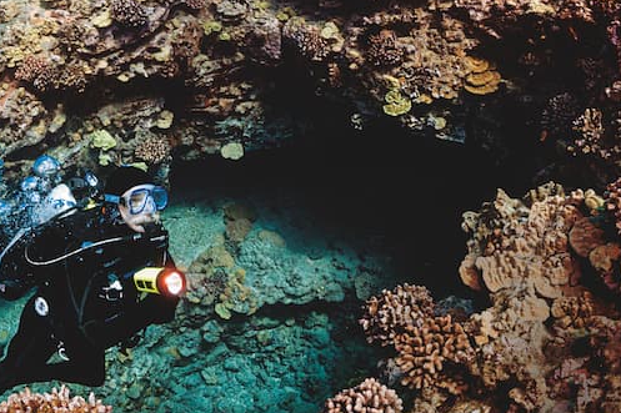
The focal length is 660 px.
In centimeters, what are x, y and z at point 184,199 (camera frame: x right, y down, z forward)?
(-190, -10, 975)

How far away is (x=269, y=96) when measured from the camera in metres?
8.96

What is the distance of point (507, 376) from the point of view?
493cm

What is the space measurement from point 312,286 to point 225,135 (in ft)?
7.87

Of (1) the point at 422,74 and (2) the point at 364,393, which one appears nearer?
(2) the point at 364,393

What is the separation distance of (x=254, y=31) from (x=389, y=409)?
513 cm

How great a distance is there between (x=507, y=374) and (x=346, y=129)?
15.7 feet

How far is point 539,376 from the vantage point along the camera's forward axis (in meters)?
4.86

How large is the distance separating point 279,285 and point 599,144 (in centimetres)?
425

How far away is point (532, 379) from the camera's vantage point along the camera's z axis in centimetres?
484

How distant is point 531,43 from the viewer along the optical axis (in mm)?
7667

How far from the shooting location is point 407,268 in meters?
9.00

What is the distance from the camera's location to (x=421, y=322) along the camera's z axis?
546 cm

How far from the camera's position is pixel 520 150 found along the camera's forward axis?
7973mm

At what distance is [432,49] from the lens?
25.8 ft

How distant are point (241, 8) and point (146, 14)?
117 centimetres

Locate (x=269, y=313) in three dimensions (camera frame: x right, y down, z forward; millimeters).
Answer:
(-569, 1443, 8760)

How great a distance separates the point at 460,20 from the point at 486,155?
1.66 meters

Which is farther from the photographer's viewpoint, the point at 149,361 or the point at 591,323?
the point at 149,361

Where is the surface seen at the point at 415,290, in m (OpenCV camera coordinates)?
(0.92, 0.75, 5.93)

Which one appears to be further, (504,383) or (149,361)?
(149,361)
